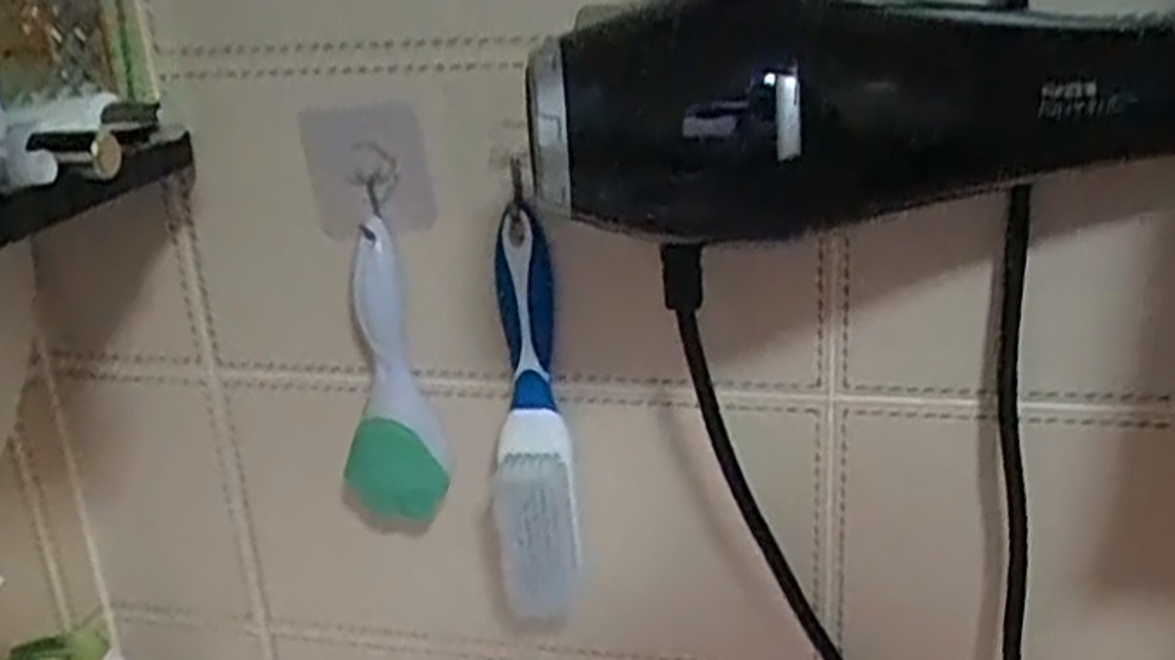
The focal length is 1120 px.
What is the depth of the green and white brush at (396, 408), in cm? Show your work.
Edge pixels: (385, 223), (375, 514)
True size across the line of sight ≈ 13.5 cm
Size in pixels = √((385 − 375)² + (514 − 223)²) = 291 px
Depth = focal length × true size / size in pixels = 1120 × 13.5 / 291 = 52.0 cm
